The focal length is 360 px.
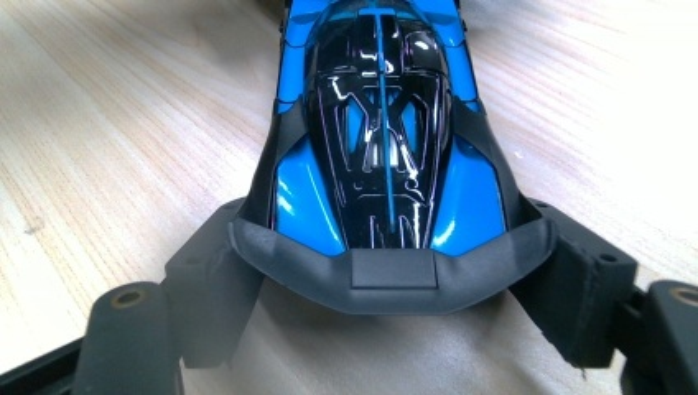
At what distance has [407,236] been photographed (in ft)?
0.244

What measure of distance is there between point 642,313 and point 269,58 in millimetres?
147

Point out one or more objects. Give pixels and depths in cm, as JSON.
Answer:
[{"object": "blue toy race car", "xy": [382, 140], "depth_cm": 8.4}]

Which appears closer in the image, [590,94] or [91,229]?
[91,229]

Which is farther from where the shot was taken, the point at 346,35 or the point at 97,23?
the point at 97,23

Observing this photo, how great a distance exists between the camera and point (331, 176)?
7.8 centimetres

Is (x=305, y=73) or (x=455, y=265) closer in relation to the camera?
(x=455, y=265)

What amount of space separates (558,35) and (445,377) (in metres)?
0.153

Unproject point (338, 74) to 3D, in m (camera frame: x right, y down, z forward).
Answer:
(-0.003, -0.034, 0.099)

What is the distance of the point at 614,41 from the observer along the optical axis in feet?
0.509

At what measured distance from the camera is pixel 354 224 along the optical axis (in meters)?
0.073

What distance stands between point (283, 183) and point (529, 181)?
8.6 centimetres

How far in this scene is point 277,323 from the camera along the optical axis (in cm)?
9.7

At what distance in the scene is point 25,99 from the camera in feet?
0.467

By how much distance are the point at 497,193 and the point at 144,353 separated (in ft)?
0.225

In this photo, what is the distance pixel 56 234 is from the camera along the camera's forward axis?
0.366 feet

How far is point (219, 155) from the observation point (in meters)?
0.127

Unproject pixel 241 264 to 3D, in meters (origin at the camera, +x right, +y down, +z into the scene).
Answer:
(-0.022, 0.014, 0.075)
